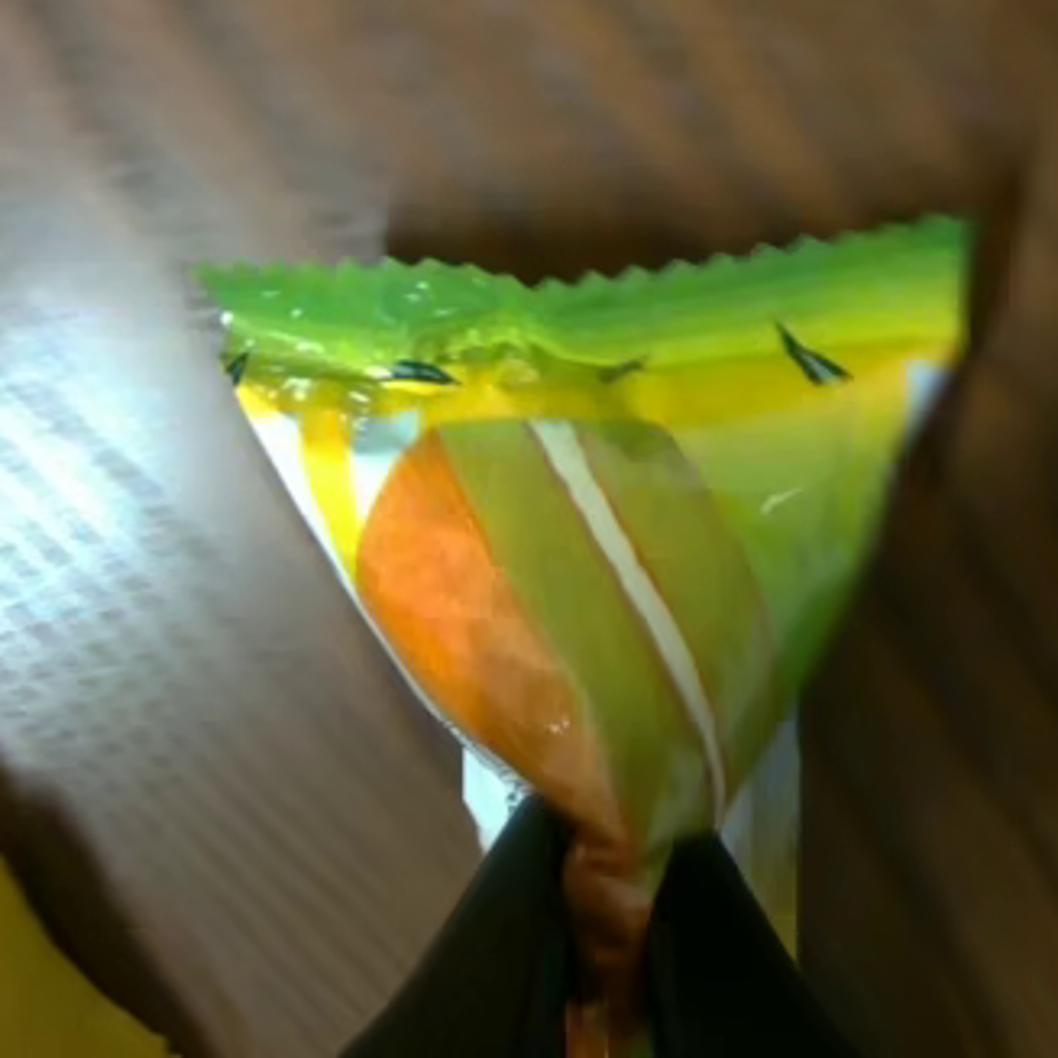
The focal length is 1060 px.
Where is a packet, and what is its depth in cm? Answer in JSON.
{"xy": [584, 457], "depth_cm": 8.3}
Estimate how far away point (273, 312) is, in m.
0.095
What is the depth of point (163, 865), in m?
0.113
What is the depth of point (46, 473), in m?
0.103
